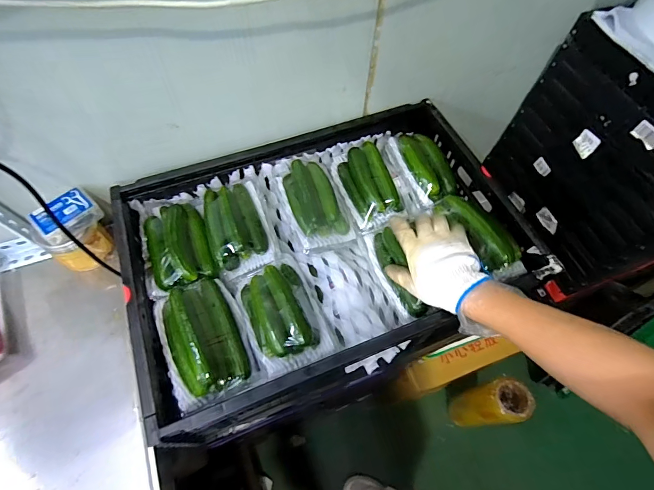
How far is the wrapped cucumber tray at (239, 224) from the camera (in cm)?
60.0
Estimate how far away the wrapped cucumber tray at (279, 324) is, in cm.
52.1
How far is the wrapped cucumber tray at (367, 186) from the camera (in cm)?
66.6
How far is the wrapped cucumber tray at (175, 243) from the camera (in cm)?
58.2
